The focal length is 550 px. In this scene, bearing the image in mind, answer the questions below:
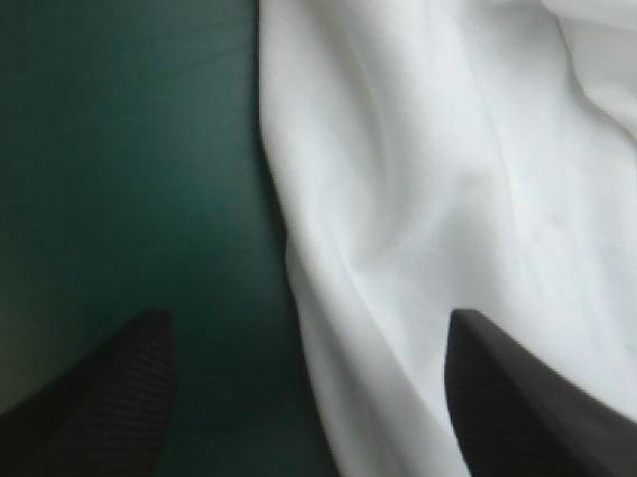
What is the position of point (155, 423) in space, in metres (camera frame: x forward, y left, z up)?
(0.108, 0.031, -0.035)

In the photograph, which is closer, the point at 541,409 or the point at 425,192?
the point at 541,409

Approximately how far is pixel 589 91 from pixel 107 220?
15.4cm

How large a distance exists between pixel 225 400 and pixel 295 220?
0.052 meters

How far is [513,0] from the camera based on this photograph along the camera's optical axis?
175 millimetres

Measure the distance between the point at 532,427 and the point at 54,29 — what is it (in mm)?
145

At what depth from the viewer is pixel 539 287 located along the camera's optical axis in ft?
0.555

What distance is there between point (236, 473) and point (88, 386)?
0.258ft

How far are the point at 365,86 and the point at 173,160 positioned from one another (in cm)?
5.7

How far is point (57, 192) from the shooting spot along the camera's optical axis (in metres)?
0.144

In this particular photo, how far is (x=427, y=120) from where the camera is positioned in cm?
15.3

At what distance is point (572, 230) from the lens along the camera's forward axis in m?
0.177

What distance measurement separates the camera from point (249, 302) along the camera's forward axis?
15.4 cm

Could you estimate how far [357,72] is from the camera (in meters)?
0.155

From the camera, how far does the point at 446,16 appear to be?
0.164 m

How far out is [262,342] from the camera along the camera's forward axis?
0.155 metres

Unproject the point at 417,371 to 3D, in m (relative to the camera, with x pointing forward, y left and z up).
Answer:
(0.150, -0.026, -0.035)

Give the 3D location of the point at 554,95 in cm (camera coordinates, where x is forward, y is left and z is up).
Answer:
(17.9, -7.6, 4.6)

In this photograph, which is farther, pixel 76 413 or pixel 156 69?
pixel 156 69

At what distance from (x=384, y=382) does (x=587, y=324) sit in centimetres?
7.3

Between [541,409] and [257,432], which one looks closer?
[541,409]
